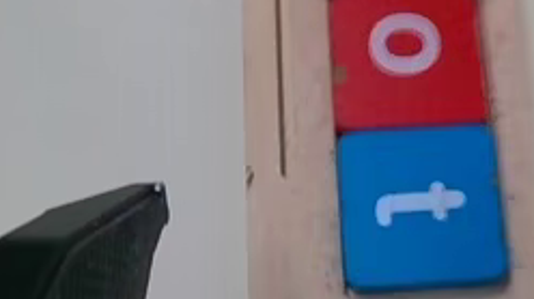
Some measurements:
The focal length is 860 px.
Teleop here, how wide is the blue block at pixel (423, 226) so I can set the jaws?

approximately 3.2 centimeters

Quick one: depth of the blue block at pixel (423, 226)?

approximately 17.0 centimeters

